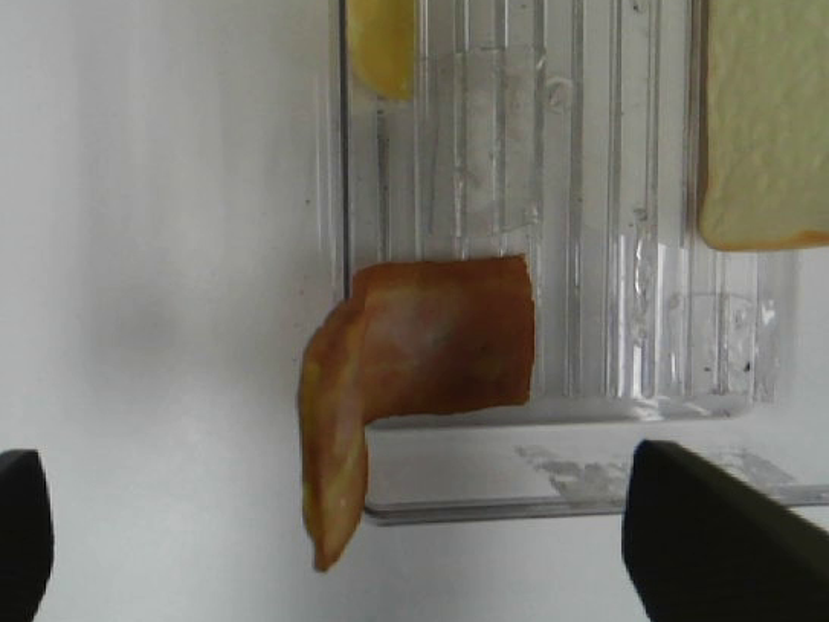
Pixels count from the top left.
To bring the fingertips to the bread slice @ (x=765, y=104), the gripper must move 11 centimetres to the right, 5 centimetres up and 9 centimetres forward.
